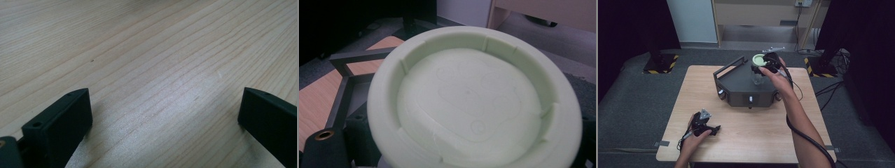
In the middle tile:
From this vantage point, how far off is the lid at (474, 102)? Round it. -> Around 0.08 m.
From the camera, how far is the surface at (412, 132)? Round it. -> Around 0.07 m.
What's the distance from my viewpoint to the surface at (457, 97)? Round it. -> Around 0.08 m.
how far apart the surface at (457, 97) and the surface at (558, 29)
Round it. -> Around 2.13 m.
Give me the range from the camera to the surface at (447, 106). Round it. -> Around 0.08 m.
The surface at (499, 88) — depth? Round it. -> Around 0.09 m.
